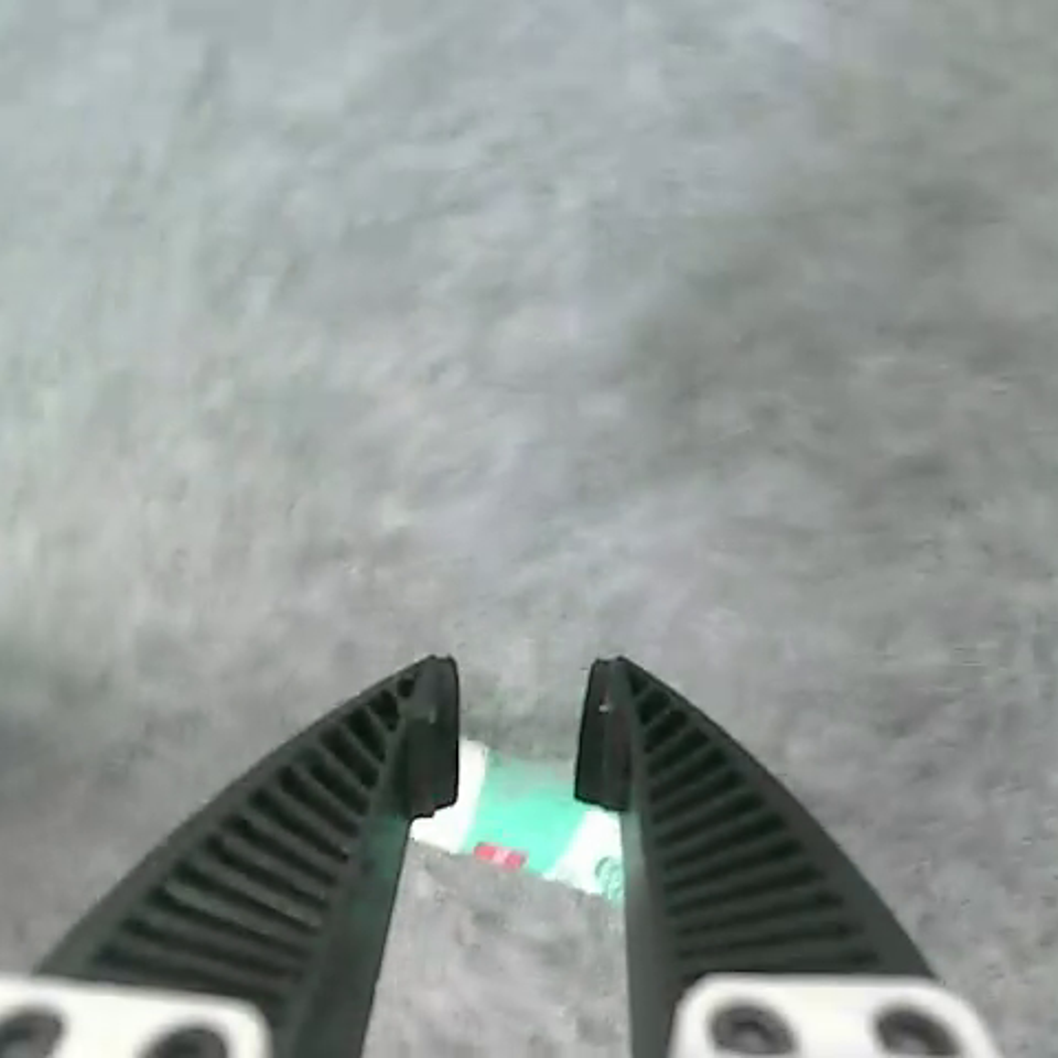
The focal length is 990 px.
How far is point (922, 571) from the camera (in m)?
0.191
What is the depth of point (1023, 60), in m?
0.187
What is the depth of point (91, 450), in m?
0.195
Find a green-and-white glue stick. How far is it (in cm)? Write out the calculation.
Position in the image: (516, 816)
Endpoints: (514, 867), (549, 767)
Size in the image = sqrt((549 - 514)^2 + (867 - 767)^2) = 106 px
Actual size: about 2.0 cm
Distance = focal length * actual size / size in the image = 990 * 2.0 / 106 = 18.7 cm
